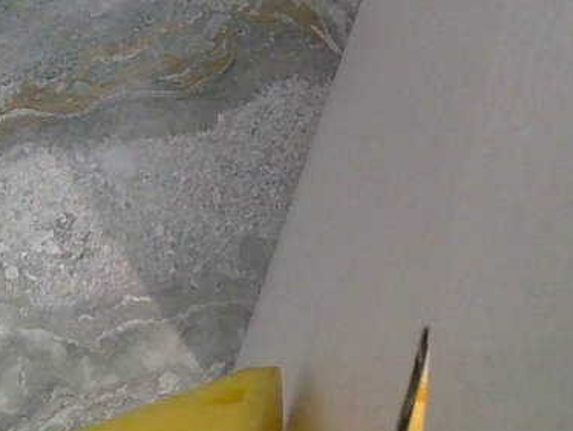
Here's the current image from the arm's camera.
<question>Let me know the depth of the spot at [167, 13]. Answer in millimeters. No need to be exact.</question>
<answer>I'd say 224 mm.</answer>
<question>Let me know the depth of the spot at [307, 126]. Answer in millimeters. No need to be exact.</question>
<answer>I'd say 231 mm.</answer>
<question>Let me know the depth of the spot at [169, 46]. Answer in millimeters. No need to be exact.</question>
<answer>I'd say 221 mm.</answer>
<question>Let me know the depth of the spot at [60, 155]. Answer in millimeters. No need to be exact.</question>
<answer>I'd say 199 mm.</answer>
